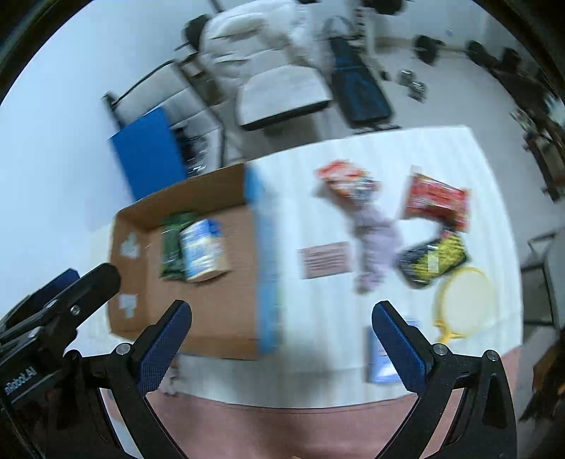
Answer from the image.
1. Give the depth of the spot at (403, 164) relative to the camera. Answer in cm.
31.7
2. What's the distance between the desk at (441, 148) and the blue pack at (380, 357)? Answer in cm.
37.9
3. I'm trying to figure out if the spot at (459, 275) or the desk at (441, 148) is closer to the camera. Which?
spot at (459, 275)
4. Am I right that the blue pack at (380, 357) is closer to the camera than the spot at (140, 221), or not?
Yes
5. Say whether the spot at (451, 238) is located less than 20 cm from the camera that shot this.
No
